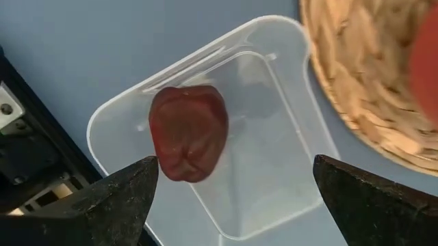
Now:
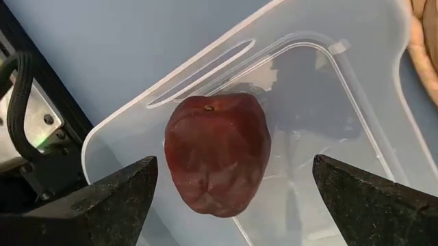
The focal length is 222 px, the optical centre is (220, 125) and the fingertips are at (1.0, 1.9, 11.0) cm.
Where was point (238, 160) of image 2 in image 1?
[211, 130]
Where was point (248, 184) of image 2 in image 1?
[216, 151]
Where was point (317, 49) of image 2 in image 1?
[257, 56]
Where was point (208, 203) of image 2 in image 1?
[184, 169]
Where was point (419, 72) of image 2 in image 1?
[317, 74]
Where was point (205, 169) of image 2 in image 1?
[186, 139]
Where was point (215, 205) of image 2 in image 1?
[190, 170]
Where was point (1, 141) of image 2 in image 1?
out of view
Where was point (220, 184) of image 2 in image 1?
[197, 150]
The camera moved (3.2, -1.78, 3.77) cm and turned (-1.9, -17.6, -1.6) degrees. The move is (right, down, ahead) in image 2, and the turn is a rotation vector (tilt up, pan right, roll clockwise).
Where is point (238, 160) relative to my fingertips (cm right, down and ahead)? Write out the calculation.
Match in image 1: (211, 130)
Lens distortion: small
Without the rotation = (211, 130) rotated by (1.9, 17.6, 1.6) degrees = (281, 123)
Shift in x = 281 - 238 = 43 px
Pixels from centre = 281 - 220 = 61 px
Depth = (focal length * move right - pixels from centre * move ahead) / shift = (222 * 3.2 - 61 * 3.77) / 43 = (710.4 - 229.97) / 43 = 480.43 / 43 = 11.2 cm
Right of the camera = (x - centre x) * depth / focal length = (238 - 220) * 11.2 / 222 = 0.9 cm
Down from the camera = (y - centre y) * depth / focal length = (160 - 125) * 11.2 / 222 = 1.8 cm
From the fingertips = (right, down, depth) - fingertips = (0.9, 1.8, 11.2) - (1.0, 1.9, 11.0) = (-0.1, -0.1, 0.2) cm
Would closing now pinch that exact spot? yes
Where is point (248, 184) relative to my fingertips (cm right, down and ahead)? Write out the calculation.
Match in image 1: (216, 151)
Lens distortion: small
Without the rotation = (216, 151) rotated by (1.9, 17.6, 1.6) degrees = (285, 145)
Shift in y = 145 - 184 = -39 px
Pixels from centre = 145 - 125 = 20 px
Depth = (focal length * move down - pixels from centre * move ahead) / shift = (222 * (-1.78) - 20 * 3.77) / (-39) = (-395.16 - 75.4) / (-39) = -470.56 / (-39) = 12.1 cm
Right of the camera = (x - centre x) * depth / focal length = (248 - 220) * 12.1 / 222 = 1.5 cm
Down from the camera = (y - centre y) * depth / focal length = (184 - 125) * 12.1 / 222 = 3.2 cm
From the fingertips = (right, down, depth) - fingertips = (1.5, 3.2, 12.1) - (1.0, 1.9, 11.0) = (0.5, 1.3, 1.1) cm
Would closing now pinch that exact spot? maybe
